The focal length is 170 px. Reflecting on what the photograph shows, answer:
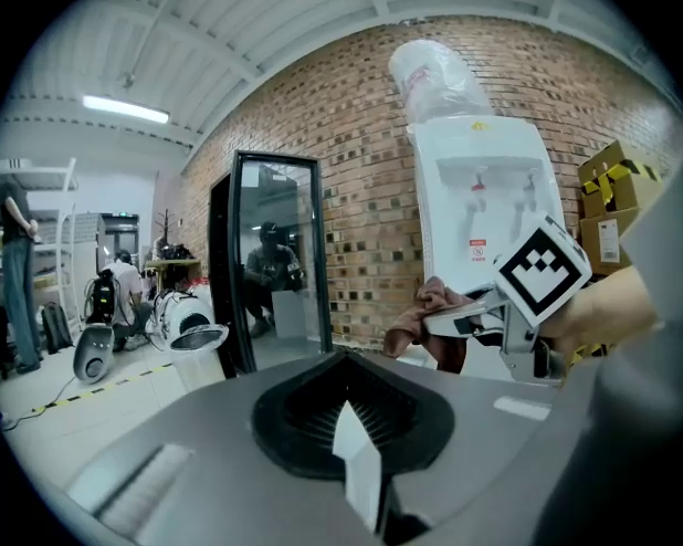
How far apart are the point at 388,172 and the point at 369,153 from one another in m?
0.153

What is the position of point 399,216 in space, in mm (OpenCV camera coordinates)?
(254, -249, 684)

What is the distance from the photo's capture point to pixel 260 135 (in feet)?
3.422

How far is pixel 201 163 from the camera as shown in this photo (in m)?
1.614

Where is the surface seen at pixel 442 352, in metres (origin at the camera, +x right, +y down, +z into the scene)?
(0.134, 0.106, 0.190)

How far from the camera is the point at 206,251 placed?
5.086 feet

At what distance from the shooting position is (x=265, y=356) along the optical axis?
24.21 inches

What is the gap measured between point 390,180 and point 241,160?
2.115 feet

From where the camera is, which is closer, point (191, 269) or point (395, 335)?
point (395, 335)

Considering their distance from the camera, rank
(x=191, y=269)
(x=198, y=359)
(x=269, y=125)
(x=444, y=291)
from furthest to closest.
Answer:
(x=191, y=269) > (x=269, y=125) > (x=198, y=359) > (x=444, y=291)

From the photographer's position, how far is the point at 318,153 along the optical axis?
826 millimetres

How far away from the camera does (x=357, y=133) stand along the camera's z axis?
71.7 cm

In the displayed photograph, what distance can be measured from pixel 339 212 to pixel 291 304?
49.8 centimetres

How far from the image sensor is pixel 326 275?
0.704 meters

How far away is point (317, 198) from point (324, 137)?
479 mm

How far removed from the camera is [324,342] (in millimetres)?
710

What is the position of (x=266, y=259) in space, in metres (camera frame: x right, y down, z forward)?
(-0.292, -0.054, 0.620)

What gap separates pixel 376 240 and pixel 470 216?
19.03 inches

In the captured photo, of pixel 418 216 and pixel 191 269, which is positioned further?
pixel 191 269

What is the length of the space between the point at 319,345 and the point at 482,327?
686 millimetres

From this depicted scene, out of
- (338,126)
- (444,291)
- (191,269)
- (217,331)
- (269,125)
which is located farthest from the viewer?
(191,269)

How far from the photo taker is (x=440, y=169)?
26.3cm
